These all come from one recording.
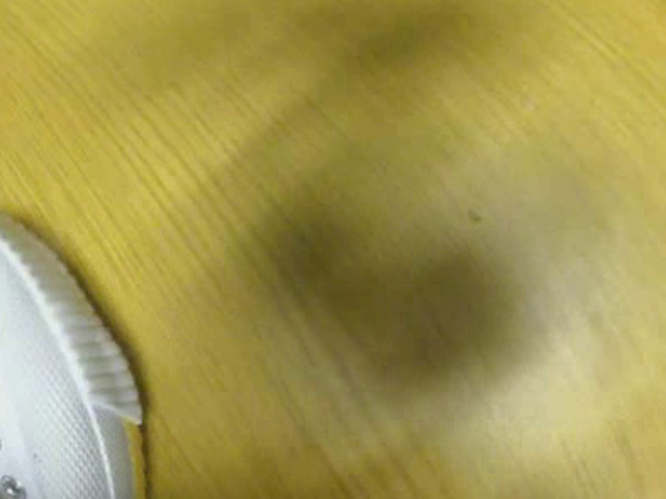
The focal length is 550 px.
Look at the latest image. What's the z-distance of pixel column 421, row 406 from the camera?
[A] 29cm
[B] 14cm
B
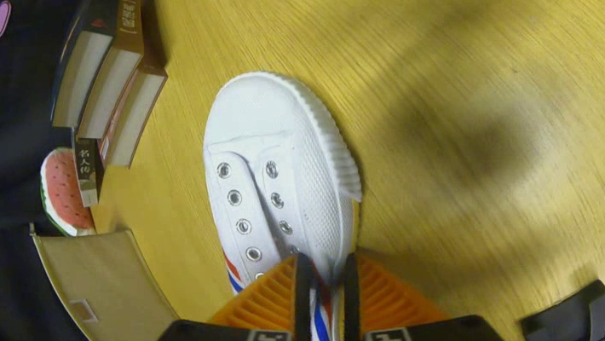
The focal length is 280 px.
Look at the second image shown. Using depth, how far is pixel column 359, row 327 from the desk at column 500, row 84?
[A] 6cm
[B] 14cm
B
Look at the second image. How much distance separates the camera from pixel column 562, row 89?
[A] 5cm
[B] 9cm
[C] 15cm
B
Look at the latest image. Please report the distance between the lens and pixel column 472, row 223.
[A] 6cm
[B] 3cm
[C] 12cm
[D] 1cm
C
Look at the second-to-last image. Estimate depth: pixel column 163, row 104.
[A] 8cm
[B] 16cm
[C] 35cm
B
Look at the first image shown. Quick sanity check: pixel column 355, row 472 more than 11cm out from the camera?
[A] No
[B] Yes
B
